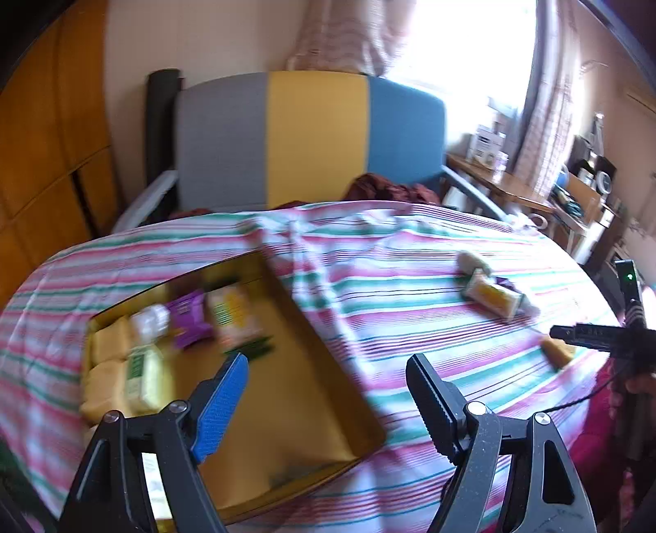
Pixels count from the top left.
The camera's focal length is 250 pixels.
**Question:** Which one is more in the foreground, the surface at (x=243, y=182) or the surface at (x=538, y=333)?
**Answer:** the surface at (x=538, y=333)

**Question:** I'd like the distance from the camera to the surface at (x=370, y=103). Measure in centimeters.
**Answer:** 77.5 centimetres

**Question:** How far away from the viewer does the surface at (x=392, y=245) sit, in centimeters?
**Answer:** 44.2 centimetres

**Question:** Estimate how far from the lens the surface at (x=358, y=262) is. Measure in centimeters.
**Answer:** 39.8 centimetres

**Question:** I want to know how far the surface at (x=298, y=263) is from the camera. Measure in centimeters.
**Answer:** 36.9 centimetres

